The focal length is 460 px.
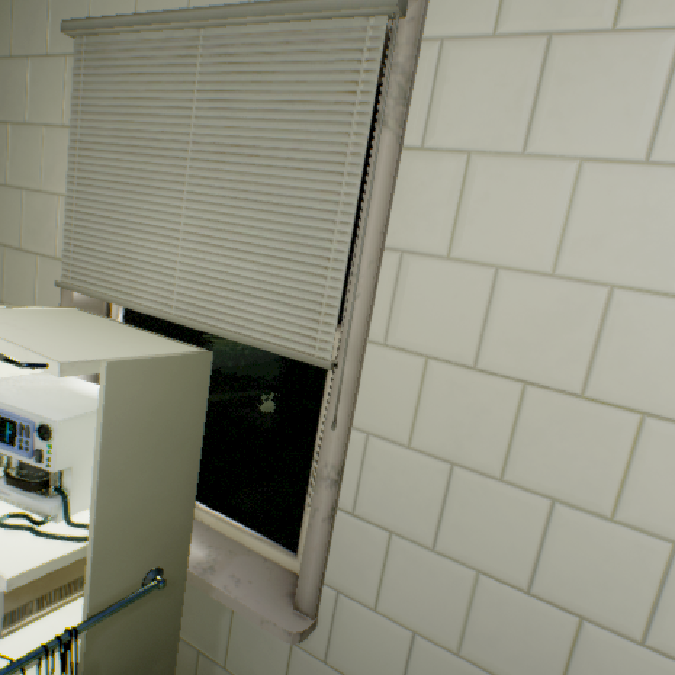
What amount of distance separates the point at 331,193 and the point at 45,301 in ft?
4.75

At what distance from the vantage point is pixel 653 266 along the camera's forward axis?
2.94ft

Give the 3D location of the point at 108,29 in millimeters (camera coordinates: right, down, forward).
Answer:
(-730, -993, 1657)

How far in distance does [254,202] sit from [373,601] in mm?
1196

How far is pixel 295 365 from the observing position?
155 cm

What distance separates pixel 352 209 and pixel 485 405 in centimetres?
60

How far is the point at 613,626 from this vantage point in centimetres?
95

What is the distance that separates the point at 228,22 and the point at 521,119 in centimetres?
89

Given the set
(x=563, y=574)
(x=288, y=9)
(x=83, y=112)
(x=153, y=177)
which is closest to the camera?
(x=563, y=574)

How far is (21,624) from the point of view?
1.08m

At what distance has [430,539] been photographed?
46.6 inches

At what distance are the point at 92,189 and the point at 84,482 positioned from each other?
1.10m

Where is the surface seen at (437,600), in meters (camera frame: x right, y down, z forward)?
(0.27, 0.70, 1.18)

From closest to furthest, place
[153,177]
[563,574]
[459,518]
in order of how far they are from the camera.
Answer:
[563,574] → [459,518] → [153,177]

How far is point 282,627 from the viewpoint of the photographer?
4.38ft

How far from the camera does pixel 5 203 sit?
2.18 meters

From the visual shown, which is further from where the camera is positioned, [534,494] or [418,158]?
[418,158]

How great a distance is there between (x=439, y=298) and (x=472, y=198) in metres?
0.25

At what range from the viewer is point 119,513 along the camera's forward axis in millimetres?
1092

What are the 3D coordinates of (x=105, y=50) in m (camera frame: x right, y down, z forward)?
(-0.77, -0.96, 1.71)

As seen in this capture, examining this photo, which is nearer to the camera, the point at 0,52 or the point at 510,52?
the point at 510,52

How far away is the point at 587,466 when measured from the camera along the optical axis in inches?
38.3

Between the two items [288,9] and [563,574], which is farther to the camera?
[288,9]
